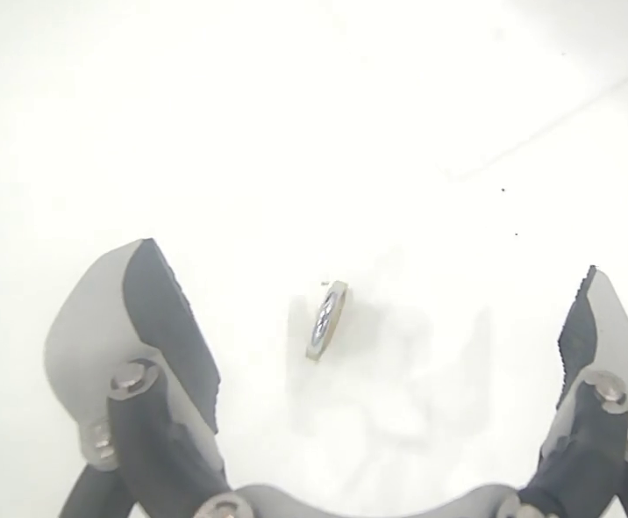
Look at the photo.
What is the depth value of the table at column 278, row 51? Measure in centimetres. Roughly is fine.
Looks like 29 cm.
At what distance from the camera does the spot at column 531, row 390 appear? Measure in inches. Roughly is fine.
Its depth is about 10 in.
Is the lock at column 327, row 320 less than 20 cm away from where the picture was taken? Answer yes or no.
no
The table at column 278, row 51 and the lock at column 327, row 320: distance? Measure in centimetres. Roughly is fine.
About 19 cm apart.
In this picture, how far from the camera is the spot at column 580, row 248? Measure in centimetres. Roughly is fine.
Somewhere near 25 cm.
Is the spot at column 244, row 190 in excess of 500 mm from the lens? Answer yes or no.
no
